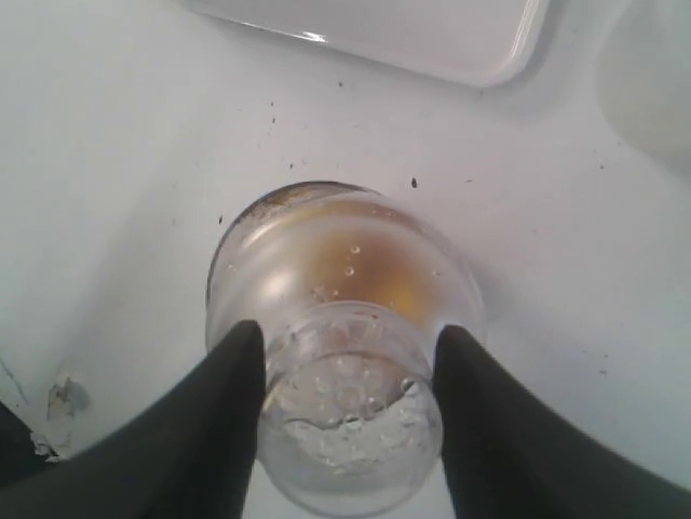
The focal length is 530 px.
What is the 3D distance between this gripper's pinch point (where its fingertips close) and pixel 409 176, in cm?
21.4

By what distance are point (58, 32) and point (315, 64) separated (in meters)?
0.192

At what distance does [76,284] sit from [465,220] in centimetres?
27.0

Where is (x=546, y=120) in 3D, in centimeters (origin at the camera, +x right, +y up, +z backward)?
(11.4, 6.5, -30.1)

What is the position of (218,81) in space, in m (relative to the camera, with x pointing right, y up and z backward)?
(-0.082, 0.101, -0.350)

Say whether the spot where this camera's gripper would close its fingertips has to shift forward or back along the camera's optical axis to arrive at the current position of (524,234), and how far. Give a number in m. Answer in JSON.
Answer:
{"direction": "forward", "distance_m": 0.184}

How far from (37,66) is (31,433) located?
10.28 inches

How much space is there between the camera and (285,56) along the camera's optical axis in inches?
13.31

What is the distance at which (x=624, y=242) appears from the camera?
291mm

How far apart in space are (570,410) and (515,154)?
0.479ft

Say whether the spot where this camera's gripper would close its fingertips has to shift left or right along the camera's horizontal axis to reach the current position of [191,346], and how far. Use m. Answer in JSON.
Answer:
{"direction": "left", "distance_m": 0.102}

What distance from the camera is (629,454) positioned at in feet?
0.953

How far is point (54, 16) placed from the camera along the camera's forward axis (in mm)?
380

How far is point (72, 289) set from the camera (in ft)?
1.232

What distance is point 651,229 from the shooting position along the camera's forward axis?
0.288m

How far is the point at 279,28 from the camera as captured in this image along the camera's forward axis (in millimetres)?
339

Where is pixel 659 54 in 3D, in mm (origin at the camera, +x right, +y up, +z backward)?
(168, 97, -287)

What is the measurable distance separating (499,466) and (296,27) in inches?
12.22

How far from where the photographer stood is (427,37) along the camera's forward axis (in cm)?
31.6

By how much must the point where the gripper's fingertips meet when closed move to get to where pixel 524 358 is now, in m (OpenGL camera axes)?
(0.101, -0.036, -0.184)

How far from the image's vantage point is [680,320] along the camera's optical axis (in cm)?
28.4

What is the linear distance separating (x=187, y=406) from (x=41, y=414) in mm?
366
